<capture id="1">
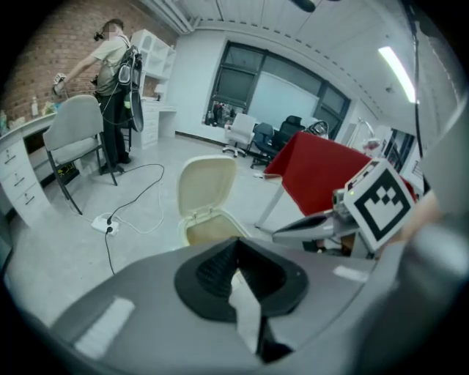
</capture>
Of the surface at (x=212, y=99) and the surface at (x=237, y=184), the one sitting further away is the surface at (x=212, y=99).
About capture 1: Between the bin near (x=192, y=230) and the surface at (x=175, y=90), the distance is 2.9 m.
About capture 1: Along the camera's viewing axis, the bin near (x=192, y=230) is 0.4 m out.
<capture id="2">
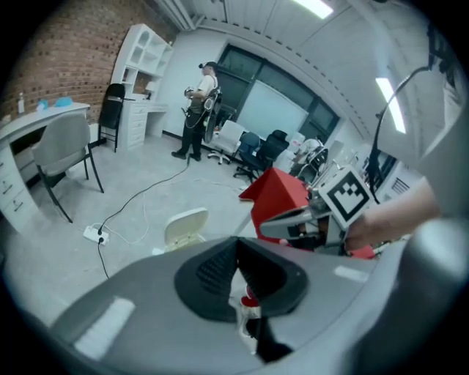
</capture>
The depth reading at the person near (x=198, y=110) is 1.4 m.
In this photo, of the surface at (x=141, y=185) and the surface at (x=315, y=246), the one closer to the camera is the surface at (x=315, y=246).
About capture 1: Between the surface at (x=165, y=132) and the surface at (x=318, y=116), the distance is 3.8 m.
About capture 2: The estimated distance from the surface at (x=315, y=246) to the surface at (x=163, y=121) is 2.8 m.
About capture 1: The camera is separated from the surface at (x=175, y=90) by 1.8 m.
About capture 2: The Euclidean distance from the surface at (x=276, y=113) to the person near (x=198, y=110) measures 2.0 m.
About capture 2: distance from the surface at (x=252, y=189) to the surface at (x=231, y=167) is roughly 1.6 m
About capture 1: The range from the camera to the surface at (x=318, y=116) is 2.2 m.
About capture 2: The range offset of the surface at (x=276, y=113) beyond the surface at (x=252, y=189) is 1.6 m.
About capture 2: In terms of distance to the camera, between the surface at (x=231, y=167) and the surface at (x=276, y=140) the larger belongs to the surface at (x=231, y=167).
